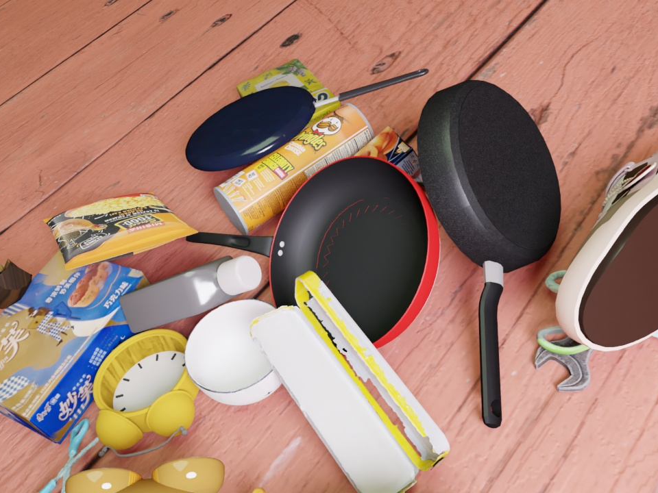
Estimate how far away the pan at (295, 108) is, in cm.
86.4
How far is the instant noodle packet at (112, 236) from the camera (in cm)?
83.9
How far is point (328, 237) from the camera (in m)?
0.676
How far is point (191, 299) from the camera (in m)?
0.667
